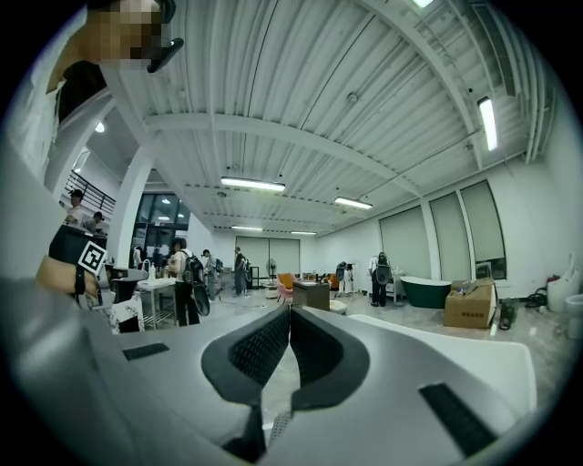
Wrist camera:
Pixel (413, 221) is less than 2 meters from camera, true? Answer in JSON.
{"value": false}
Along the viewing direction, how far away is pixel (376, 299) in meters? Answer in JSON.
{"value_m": 3.07}
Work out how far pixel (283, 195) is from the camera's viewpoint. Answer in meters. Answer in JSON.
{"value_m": 3.52}
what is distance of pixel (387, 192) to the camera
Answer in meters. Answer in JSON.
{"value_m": 3.27}
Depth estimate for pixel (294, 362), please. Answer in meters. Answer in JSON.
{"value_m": 1.24}
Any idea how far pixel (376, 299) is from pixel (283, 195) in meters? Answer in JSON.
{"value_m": 3.69}
